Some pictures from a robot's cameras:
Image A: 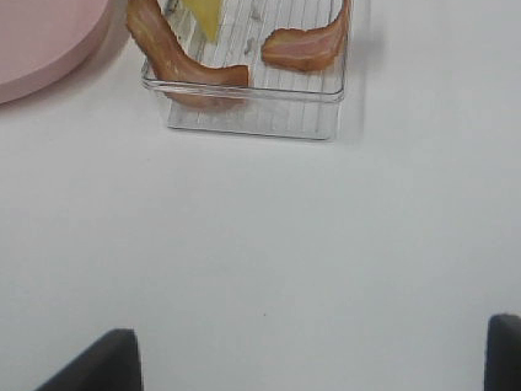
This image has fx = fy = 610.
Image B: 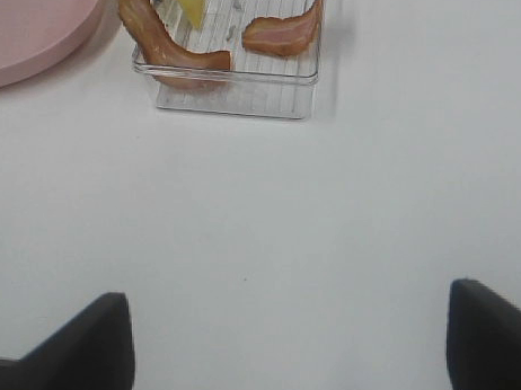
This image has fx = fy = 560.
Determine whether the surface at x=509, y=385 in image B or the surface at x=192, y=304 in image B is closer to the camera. surface at x=509, y=385 in image B
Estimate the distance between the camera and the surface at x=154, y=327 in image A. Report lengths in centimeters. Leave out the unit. 35.4
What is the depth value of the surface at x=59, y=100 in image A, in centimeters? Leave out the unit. 46.1
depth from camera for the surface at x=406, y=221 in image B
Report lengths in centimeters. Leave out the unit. 37.6
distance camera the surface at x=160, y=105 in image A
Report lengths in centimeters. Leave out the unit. 42.2
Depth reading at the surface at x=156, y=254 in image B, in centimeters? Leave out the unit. 36.8
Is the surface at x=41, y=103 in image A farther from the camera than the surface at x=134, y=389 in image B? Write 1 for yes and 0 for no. 1
